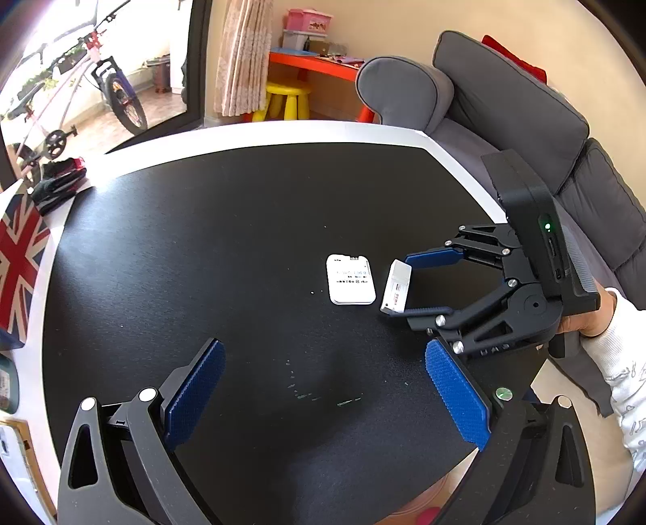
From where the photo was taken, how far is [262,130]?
1.148ft

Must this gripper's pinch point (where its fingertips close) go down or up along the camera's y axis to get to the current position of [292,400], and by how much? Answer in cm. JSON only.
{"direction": "down", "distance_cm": 5.3}

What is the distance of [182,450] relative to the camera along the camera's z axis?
0.384ft

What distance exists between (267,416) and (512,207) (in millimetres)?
189

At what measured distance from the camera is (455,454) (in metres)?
0.148

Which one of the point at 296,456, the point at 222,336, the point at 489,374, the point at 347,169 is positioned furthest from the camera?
the point at 347,169

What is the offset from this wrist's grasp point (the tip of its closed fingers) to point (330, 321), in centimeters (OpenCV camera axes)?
(0.4, 0.3, 6.8)

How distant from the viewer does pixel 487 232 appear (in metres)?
0.192

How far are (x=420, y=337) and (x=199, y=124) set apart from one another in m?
1.523

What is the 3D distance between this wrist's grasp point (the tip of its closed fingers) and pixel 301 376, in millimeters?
57

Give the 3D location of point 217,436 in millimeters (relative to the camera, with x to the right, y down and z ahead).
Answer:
(-74, 110, 131)

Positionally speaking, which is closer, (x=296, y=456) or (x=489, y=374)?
(x=296, y=456)

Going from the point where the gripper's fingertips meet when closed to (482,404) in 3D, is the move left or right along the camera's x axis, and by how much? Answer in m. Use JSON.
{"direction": "right", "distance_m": 0.052}

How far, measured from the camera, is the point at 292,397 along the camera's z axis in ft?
0.522

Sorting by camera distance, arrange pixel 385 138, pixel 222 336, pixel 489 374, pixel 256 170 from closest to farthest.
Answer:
pixel 222 336 → pixel 489 374 → pixel 256 170 → pixel 385 138

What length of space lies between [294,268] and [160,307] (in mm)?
122

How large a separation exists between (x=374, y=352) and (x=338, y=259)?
0.087 metres

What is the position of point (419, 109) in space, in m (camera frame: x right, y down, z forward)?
(0.234, -0.412, 0.489)

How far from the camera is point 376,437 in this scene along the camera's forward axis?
0.500 feet

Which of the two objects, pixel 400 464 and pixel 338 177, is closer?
pixel 400 464

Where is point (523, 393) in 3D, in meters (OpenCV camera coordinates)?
(0.222, 0.134, 0.190)

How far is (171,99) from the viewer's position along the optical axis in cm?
132.4

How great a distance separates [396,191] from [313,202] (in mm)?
127

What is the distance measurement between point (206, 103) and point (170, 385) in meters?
1.501

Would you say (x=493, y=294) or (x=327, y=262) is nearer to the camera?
(x=493, y=294)

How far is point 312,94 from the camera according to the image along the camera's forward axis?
1306mm

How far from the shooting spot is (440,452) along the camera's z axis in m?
0.149
